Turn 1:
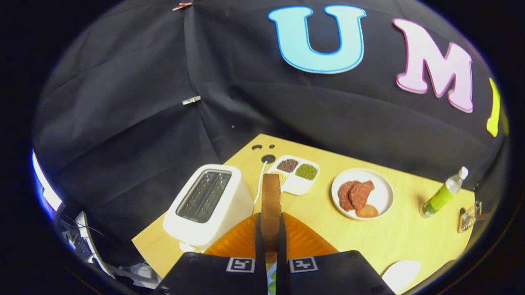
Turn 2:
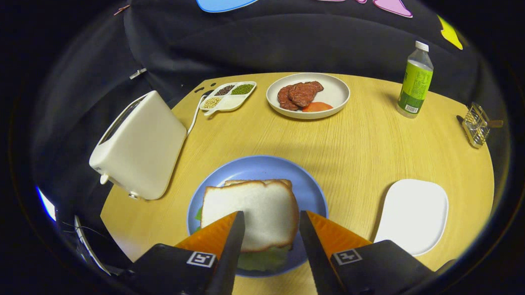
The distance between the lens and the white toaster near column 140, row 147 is nine inches.
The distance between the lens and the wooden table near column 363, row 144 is ten inches.
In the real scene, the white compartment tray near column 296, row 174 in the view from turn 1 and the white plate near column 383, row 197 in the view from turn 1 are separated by twelve inches, point to point.
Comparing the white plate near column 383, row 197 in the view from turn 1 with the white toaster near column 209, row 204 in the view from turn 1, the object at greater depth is the white plate.
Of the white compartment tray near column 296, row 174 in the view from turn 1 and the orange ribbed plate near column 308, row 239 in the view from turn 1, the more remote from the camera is the white compartment tray.
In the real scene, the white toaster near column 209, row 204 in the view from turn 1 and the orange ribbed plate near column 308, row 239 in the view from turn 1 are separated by ten inches, point to point.
